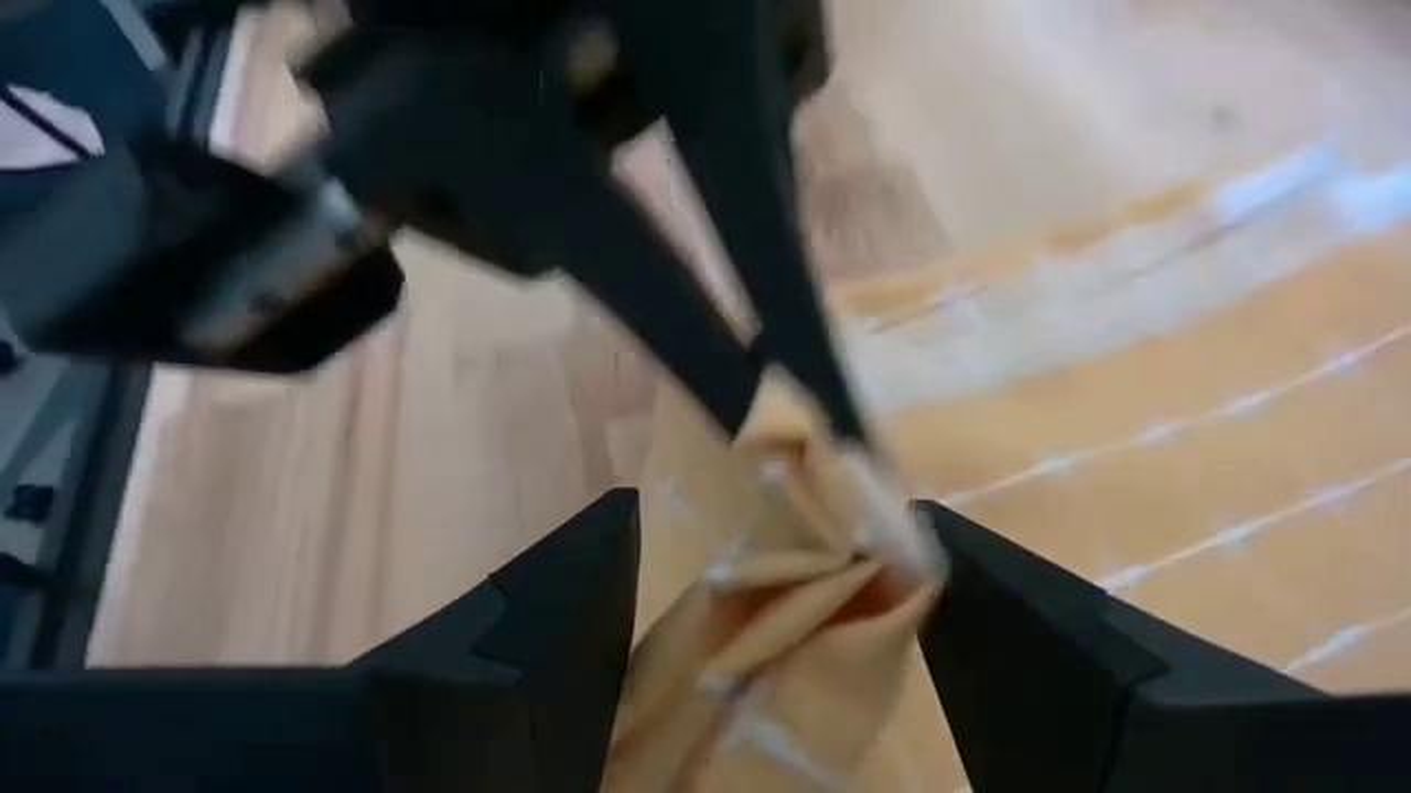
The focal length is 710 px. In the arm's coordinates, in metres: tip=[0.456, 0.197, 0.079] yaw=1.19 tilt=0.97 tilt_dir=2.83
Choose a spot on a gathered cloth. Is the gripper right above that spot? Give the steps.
Gathered cloth: pixel (805, 553)
Going straight down, the gripper lands at: (772, 519)
Gap right in the image ≈ 0.004 m
Gap up in the image ≈ -0.011 m
Image right, in the arm's axes = (cos(yaw), sin(yaw)) = (cos(1.19), sin(1.19)) = (0.372, 0.928)
Image up, in the arm's axes = (-sin(yaw), cos(yaw)) = (-0.928, 0.372)
Move = gap right * image right + gap up * image up = 0.004 * (0.372, 0.928) + (-0.011) * (-0.928, 0.372) = (0.012, 0.000) m
New position = tip + move = (0.456, 0.197) + (0.012, 0.000) = (0.468, 0.197) m
Distance to move = sqrt(0.012^2 + 0.000^2) = 0.012 m
Lined up (within 0.02 m)? 0.012 < 0.02, so yes
